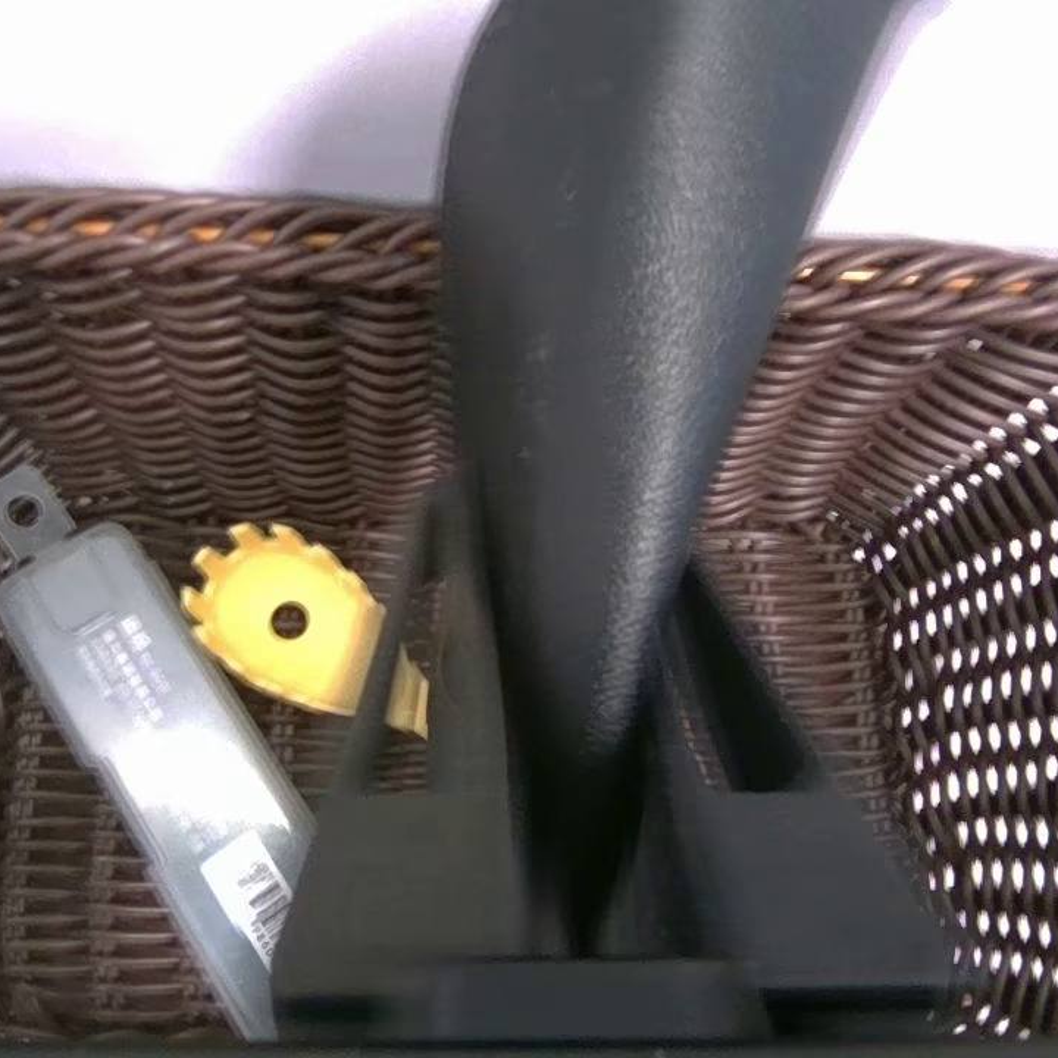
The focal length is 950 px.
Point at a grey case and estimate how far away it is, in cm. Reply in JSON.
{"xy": [153, 706], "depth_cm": 22.2}
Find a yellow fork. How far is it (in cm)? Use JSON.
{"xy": [291, 637], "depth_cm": 24.4}
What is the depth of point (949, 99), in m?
0.158
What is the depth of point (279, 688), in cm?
23.4
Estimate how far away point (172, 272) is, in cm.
17.6
